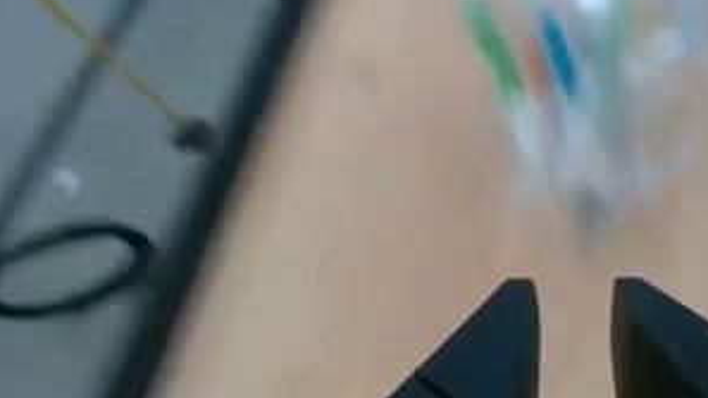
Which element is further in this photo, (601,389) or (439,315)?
(439,315)

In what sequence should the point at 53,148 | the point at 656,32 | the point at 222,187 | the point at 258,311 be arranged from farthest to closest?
the point at 53,148 > the point at 222,187 > the point at 258,311 > the point at 656,32

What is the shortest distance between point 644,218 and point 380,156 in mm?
158

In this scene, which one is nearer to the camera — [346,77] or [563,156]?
[563,156]

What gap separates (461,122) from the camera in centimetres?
45.0

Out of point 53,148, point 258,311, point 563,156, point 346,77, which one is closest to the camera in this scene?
point 563,156

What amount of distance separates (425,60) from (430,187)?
0.327ft

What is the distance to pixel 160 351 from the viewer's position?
41.7 centimetres

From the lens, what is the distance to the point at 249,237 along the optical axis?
0.453 metres

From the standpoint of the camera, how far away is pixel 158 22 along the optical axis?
206.5 cm

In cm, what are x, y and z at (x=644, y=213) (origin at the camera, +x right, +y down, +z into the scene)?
(14.9, 0.8, 37.8)

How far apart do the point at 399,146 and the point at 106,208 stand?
1393 mm

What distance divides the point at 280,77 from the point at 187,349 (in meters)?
0.186

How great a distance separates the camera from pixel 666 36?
14.86 inches

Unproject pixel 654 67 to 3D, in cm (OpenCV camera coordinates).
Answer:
(16.1, -7.1, 39.3)

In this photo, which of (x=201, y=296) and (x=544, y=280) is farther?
(x=201, y=296)

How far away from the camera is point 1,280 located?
1.514 meters

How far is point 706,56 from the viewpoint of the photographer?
0.395m

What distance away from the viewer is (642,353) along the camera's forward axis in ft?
0.272

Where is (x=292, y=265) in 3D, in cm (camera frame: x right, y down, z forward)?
(-3.1, 3.6, 43.2)

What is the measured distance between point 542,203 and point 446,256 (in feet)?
0.186

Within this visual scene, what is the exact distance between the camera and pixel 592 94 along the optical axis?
325mm

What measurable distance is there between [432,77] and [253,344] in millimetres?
191
